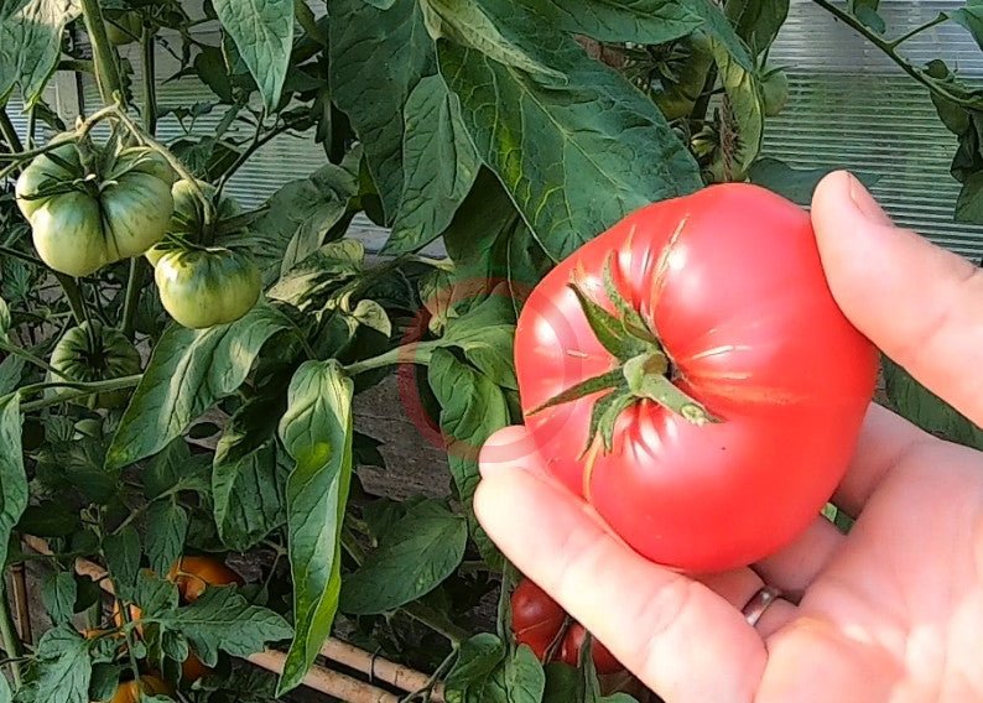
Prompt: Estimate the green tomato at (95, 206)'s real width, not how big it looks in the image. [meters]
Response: Somewhere near 0.068 meters.

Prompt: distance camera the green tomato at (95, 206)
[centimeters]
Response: The green tomato at (95, 206) sits about 76.9 centimeters away.

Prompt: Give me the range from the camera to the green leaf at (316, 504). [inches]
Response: 29.3 inches or so.

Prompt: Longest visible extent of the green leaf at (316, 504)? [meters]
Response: Maybe 0.145 meters.

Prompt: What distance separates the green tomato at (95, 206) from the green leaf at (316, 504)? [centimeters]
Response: 17.3 centimeters

